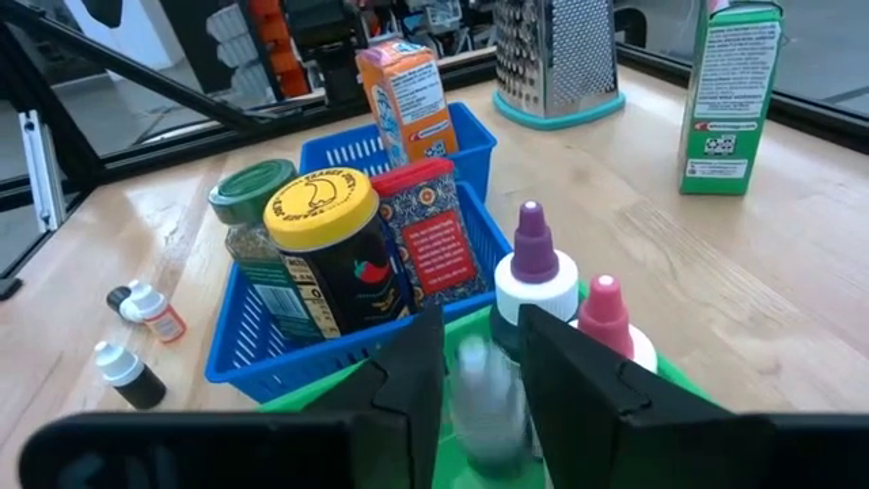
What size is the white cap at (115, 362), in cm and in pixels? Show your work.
True span ~ 2.7 cm
Edges: (97, 344), (132, 379)
Span in the image = sqrt((132 - 97)**2 + (379 - 344)**2) = 49 px
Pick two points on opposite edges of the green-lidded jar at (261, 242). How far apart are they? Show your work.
True span ~ 8.2 cm
Edges: (250, 167), (273, 316)
Span in the image = sqrt((273 - 250)**2 + (316 - 167)**2) = 151 px
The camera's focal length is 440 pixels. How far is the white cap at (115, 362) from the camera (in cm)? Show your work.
Depth = focal length * true span / span in the image = 440 * 2.7 / 49 = 24.2 cm
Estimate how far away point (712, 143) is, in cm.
29.4
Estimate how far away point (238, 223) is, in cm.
20.7
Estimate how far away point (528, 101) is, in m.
0.468
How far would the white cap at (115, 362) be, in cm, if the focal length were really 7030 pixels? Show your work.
Depth = focal length * true span / span in the image = 7030 * 2.7 / 49 = 387.4 cm
